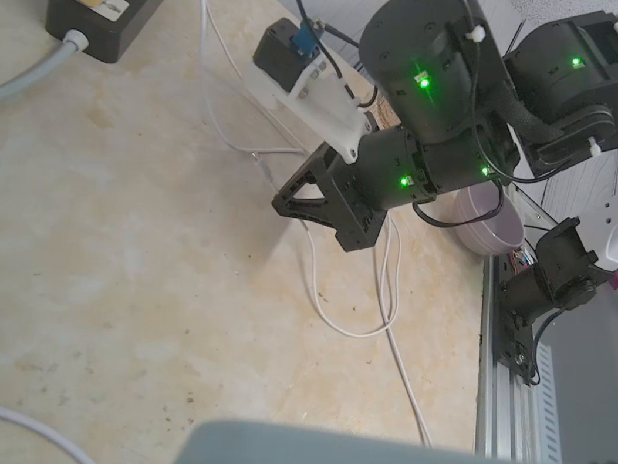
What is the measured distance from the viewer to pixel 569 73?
20.1 cm

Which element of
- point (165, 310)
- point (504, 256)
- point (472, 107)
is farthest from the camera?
point (504, 256)

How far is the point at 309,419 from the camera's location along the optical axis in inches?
12.09

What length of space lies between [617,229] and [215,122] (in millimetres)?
426

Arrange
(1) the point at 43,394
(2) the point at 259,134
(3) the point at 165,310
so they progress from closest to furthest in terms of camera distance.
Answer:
(1) the point at 43,394 → (3) the point at 165,310 → (2) the point at 259,134

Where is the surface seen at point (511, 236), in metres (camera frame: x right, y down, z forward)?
(0.300, 0.007, 0.534)

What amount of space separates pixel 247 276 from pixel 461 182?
0.188 m

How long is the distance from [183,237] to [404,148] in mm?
183

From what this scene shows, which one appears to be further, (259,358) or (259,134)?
(259,134)

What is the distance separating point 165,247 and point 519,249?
0.489 meters

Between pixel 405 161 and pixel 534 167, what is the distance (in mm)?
87

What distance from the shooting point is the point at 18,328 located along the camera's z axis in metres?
0.273

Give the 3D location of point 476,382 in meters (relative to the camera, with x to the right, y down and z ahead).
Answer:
(0.183, 0.158, 0.402)

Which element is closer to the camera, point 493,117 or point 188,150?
point 493,117

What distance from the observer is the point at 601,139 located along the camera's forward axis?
0.206 metres

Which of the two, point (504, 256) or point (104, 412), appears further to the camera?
point (504, 256)

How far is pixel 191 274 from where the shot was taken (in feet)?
1.081

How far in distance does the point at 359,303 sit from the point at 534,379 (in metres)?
0.259

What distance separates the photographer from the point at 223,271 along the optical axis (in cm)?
34.2

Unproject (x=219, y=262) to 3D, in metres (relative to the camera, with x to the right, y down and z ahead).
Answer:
(-0.065, 0.024, 0.344)

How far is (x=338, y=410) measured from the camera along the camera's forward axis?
1.049 ft

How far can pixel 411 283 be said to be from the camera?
433 mm

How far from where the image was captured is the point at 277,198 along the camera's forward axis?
35.9 centimetres
